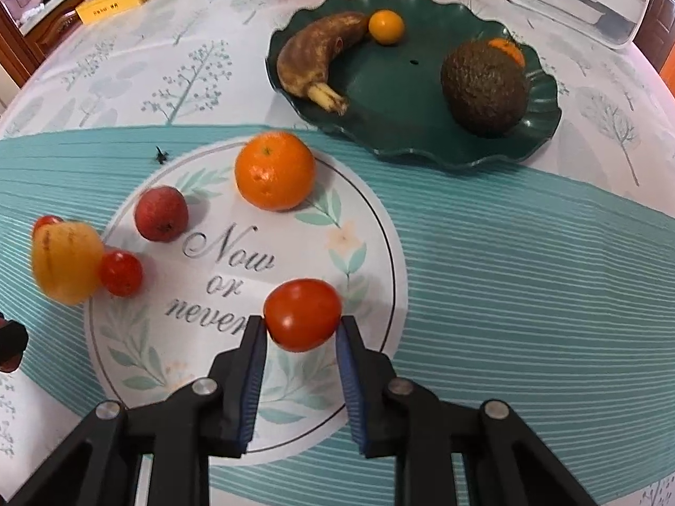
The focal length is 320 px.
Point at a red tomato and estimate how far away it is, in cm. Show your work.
Pixel: (302, 313)
Endpoints: (267, 330), (340, 297)
Apparent size = sqrt((340 - 267)^2 + (330 - 297)^2) = 80 px
Physical size ≈ 2.9 cm
Depth = focal length * physical size / apparent size = 320 * 2.9 / 80 = 11.6 cm
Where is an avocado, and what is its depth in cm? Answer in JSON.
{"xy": [485, 86], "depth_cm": 15.2}
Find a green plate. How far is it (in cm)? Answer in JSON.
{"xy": [406, 109], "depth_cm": 20.5}
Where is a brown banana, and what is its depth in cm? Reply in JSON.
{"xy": [320, 45], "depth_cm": 19.8}
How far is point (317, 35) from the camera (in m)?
0.202
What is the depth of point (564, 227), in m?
0.160
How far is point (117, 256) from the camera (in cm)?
16.7
